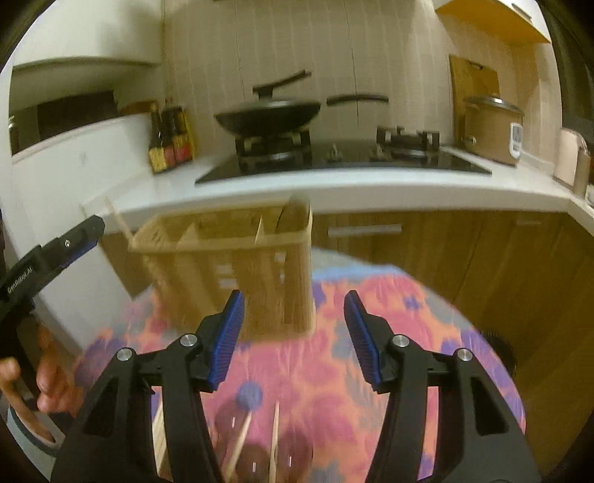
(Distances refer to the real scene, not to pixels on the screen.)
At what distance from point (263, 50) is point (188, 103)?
0.389m

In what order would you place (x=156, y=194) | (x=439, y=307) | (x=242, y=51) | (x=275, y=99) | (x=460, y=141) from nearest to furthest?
1. (x=439, y=307)
2. (x=156, y=194)
3. (x=275, y=99)
4. (x=242, y=51)
5. (x=460, y=141)

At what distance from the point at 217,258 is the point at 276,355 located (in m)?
0.135

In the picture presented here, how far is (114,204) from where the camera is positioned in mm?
473

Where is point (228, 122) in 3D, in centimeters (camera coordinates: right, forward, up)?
(-17.7, 52.4, 31.4)

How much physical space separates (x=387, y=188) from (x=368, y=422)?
34.1cm

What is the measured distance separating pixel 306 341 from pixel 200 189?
1.168 feet

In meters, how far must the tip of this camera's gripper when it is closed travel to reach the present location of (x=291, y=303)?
0.095

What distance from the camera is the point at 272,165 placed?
0.509m

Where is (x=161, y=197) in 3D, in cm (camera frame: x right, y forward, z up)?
(-29.5, 43.3, 9.7)

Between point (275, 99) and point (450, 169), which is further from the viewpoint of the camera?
point (275, 99)

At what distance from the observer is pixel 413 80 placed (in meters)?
0.681

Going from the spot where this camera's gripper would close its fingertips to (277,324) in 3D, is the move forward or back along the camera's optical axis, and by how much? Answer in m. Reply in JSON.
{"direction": "forward", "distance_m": 0.109}

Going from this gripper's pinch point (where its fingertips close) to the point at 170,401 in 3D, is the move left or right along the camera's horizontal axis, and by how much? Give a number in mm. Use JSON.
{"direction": "left", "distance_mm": 37}

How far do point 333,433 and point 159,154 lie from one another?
0.869m

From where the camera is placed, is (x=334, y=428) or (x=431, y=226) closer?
(x=334, y=428)

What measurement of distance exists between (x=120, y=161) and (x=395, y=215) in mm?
808

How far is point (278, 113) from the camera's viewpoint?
0.494m

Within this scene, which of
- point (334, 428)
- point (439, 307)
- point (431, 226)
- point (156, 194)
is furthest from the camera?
point (156, 194)

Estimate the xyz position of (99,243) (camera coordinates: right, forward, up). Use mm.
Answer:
(-561, 474, -6)

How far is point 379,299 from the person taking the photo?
290mm

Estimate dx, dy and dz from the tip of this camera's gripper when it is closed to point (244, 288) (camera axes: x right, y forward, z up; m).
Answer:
(-0.048, 0.075, -0.007)

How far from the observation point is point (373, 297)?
295 mm

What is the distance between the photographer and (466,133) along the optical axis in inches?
24.79

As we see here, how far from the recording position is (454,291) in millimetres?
512

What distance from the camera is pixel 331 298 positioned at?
303mm
